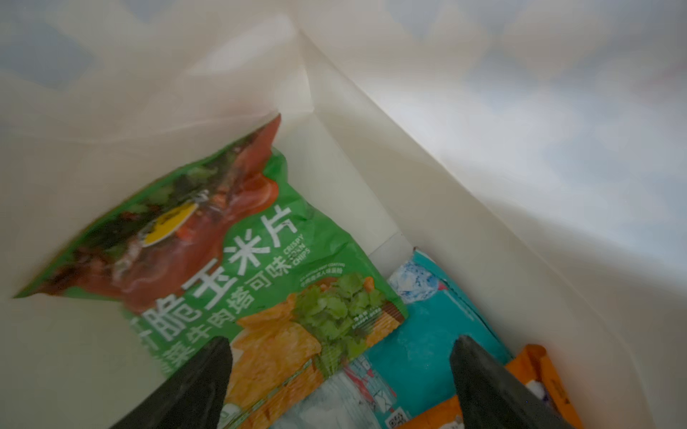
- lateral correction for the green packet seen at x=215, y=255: Left
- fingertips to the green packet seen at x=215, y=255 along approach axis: 0.7 inches
